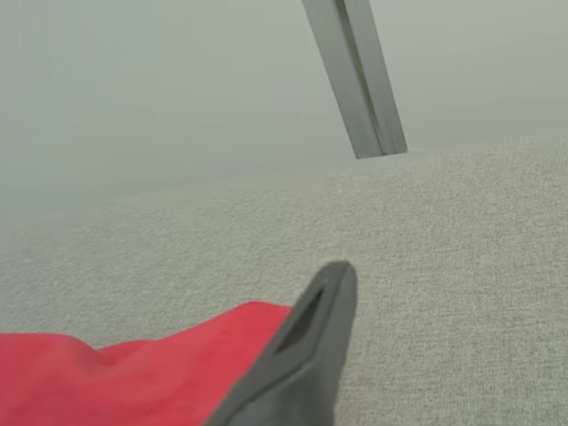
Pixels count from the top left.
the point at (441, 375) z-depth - 227 mm
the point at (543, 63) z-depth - 644 mm
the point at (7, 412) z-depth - 243 mm
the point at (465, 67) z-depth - 683 mm
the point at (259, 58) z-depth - 768 mm
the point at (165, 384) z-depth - 230 mm
